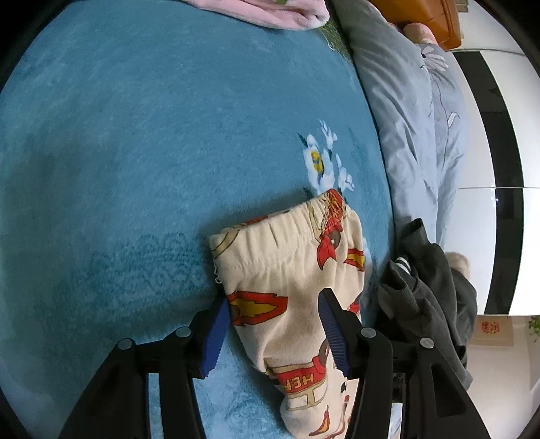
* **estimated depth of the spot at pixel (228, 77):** 11.6 centimetres
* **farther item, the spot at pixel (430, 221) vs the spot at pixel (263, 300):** The spot at pixel (430, 221)
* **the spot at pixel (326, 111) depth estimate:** 19.9 centimetres
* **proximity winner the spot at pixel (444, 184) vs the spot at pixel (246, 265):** The spot at pixel (246, 265)
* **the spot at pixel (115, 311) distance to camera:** 7.4 centimetres
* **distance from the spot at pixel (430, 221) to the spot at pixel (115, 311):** 66.2 centimetres
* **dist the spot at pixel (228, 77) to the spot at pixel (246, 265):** 13.2 centimetres
